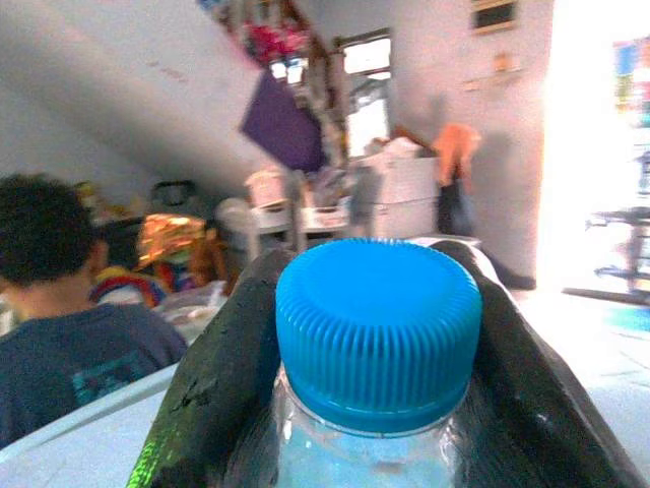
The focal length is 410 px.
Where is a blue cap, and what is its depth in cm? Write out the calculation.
Pixel: (380, 315)
Edge pixels: (278, 336), (477, 336)
Apparent size = 477 - 278 = 199 px
Physical size ≈ 2.9 cm
Depth = focal length * physical size / apparent size = 410 * 2.9 / 199 = 6.0 cm
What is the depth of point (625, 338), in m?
0.492
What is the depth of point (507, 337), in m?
0.061
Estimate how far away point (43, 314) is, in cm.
63.8
